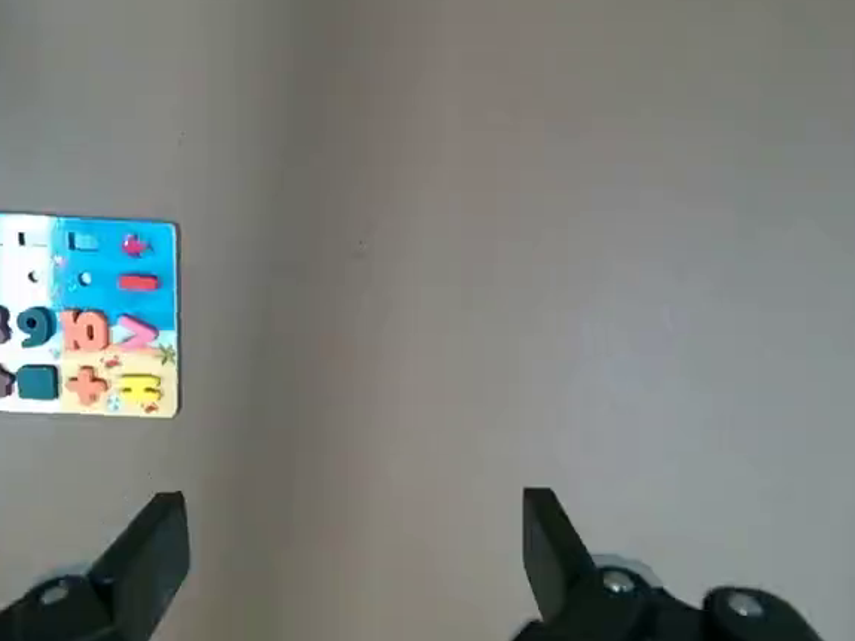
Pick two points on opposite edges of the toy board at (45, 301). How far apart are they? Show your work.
Actual size ≈ 18.2 cm
Opposite edges: (41, 412), (49, 216)
Apparent size = sqrt((49 - 41)^2 + (412 - 216)^2) = 196 px
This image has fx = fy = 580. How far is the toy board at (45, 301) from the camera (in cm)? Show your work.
Depth = focal length * actual size / apparent size = 580 * 18.2 / 196 = 53.9 cm
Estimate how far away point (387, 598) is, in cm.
56.2
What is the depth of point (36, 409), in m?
0.530
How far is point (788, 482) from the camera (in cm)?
53.7
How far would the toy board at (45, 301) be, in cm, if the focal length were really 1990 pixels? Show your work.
Depth = focal length * actual size / apparent size = 1990 * 18.2 / 196 = 184.8 cm
